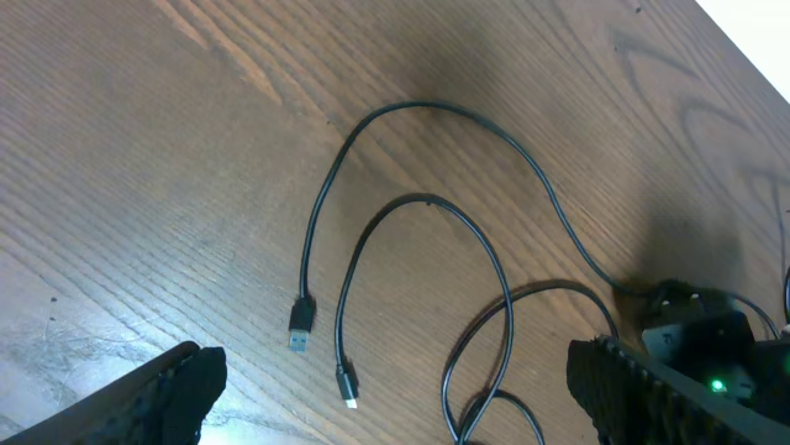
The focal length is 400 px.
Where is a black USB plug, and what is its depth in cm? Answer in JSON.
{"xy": [303, 313], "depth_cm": 28.6}
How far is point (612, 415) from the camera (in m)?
0.08
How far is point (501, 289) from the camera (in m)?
0.33
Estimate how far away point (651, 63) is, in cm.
38.5
